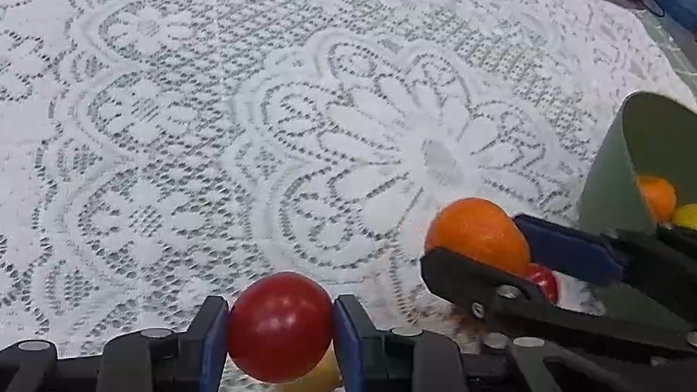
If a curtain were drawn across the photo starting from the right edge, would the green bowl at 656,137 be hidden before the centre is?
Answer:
yes
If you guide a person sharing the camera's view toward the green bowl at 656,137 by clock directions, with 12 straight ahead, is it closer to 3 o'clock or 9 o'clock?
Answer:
3 o'clock
